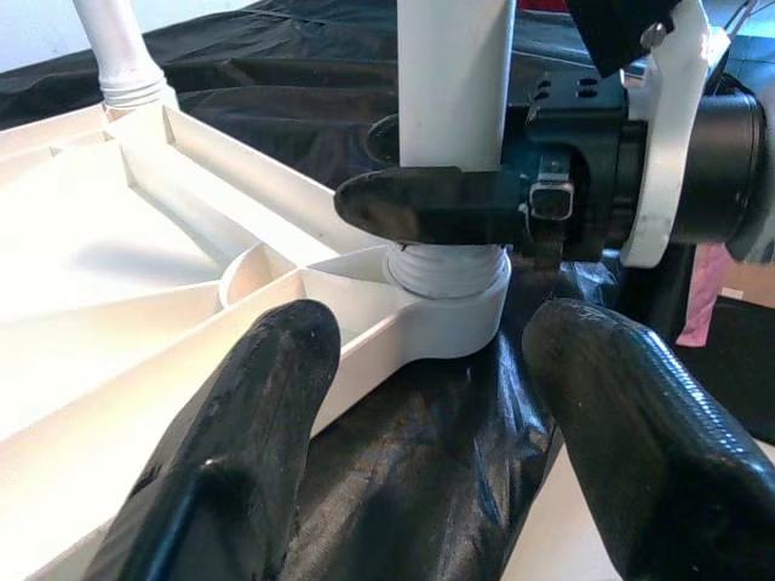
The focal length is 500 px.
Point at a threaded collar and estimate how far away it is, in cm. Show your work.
Position in the image: (446, 268)
Opposite edges: (384, 271), (496, 273)
Size in the image = sqrt((496 - 384)^2 + (273 - 271)^2) = 112 px
Actual size ≈ 4.3 cm
Depth = focal length * actual size / size in the image = 500 * 4.3 / 112 = 19.2 cm
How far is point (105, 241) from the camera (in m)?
0.25
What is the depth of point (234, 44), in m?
0.54
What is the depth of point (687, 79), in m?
0.12
